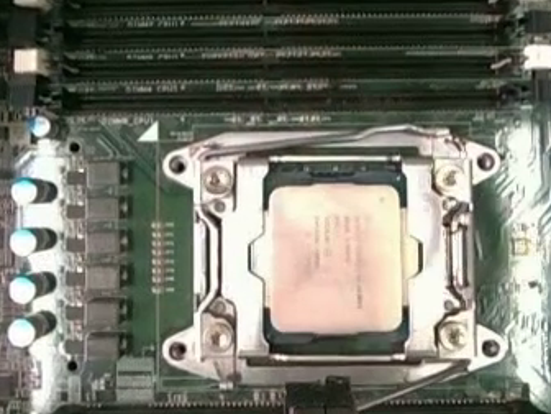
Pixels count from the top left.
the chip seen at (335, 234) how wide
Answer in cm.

~4.1 centimeters.

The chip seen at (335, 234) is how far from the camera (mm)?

~190 millimeters.

